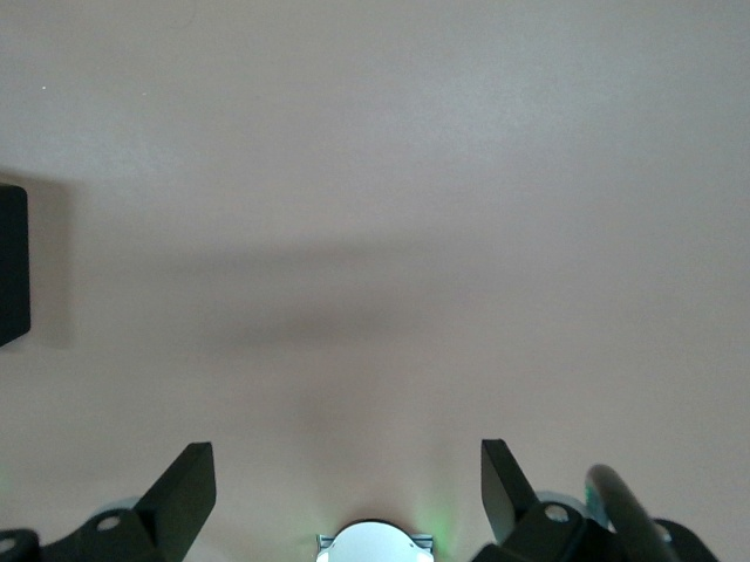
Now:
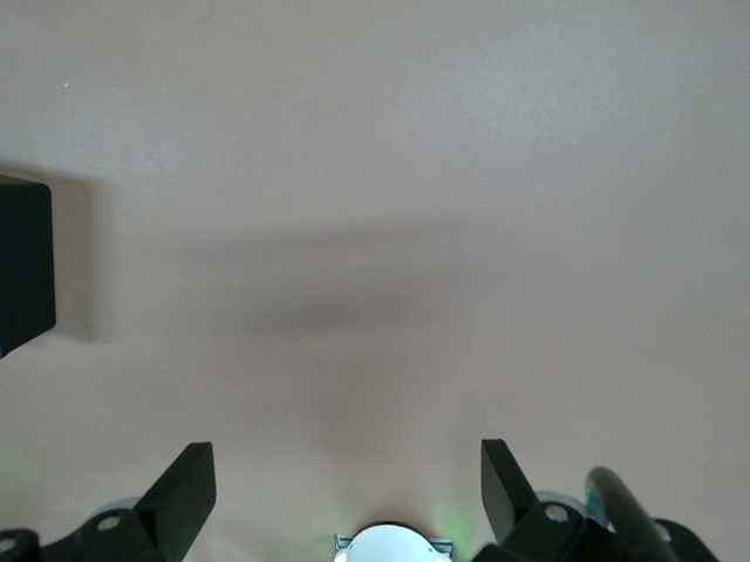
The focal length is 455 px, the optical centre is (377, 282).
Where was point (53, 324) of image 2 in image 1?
[27, 329]
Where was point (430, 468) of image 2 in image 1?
[410, 465]
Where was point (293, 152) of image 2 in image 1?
[272, 155]
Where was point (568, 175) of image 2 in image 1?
[536, 176]
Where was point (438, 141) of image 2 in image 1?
[413, 144]
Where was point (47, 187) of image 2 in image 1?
[23, 190]
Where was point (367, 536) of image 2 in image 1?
[348, 535]
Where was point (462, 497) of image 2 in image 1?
[441, 492]
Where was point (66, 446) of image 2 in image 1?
[39, 455]
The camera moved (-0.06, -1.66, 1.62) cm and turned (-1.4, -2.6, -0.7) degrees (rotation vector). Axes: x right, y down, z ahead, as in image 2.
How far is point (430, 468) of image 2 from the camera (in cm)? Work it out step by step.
In image 1: (410, 465)
Lens distortion: small
Corrected for the turn = (410, 465) rotated by (1.4, 2.6, 0.7) degrees = (428, 453)
Disparity in y = 453 - 468 = -15 px
Pixels from centre = 453 - 282 = 171 px
Depth = (focal length * move down - pixels from centre * move ahead) / disparity = (455 * (-1.66) - 171 * 1.62) / (-15) = (-755.3 - 277.02) / (-15) = -1032.32 / (-15) = 68.8 cm
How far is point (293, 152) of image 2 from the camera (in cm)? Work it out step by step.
In image 1: (272, 155)
Lens distortion: small
Corrected for the turn = (272, 155) rotated by (1.4, 2.6, 0.7) degrees = (294, 143)
Disparity in y = 143 - 152 = -9 px, too small to triangulate
Depth by eye: about 57.5 cm
